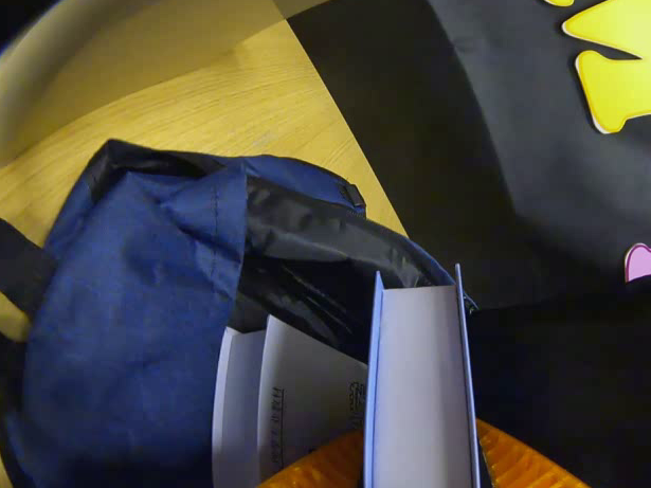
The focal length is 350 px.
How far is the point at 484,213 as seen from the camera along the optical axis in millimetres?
448

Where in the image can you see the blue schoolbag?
(123, 348)

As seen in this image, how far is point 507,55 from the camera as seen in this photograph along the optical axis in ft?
1.032

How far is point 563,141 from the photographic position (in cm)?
35.2

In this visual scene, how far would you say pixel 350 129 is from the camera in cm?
43.5

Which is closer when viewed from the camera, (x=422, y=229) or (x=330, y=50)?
(x=330, y=50)

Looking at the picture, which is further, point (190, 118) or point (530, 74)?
point (530, 74)

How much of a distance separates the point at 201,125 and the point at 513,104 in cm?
36.0

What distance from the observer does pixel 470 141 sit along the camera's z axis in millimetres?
397

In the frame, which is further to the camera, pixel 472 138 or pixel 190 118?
pixel 472 138

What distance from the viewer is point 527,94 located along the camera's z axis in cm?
33.6

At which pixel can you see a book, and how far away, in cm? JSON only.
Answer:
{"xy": [421, 453], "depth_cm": 8.7}

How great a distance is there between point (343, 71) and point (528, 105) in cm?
24.4

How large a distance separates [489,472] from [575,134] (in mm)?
467

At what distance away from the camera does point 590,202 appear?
38.0 cm

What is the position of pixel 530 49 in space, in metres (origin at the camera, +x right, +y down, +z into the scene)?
(0.222, -0.298, 0.299)

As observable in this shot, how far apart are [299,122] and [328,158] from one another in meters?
0.070

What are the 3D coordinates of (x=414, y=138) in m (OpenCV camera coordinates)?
(0.108, -0.163, 0.417)

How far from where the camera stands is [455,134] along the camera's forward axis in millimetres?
397
